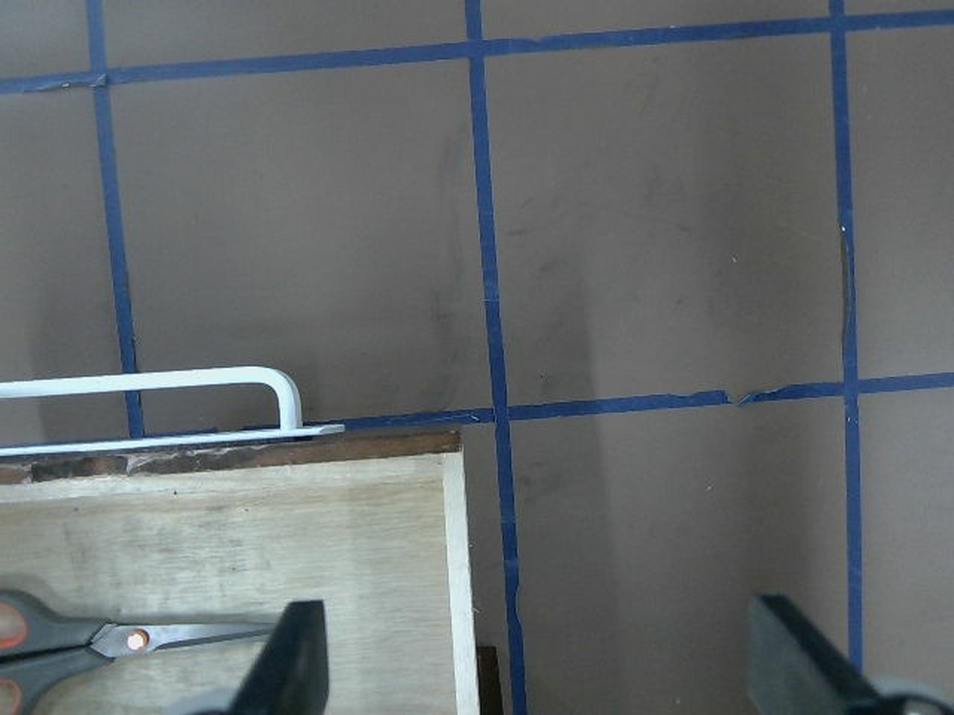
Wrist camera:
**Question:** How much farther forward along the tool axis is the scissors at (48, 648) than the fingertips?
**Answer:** 18.2cm

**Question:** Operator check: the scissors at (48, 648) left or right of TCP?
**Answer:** Left

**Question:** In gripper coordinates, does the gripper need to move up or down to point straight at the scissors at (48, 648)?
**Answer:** Down

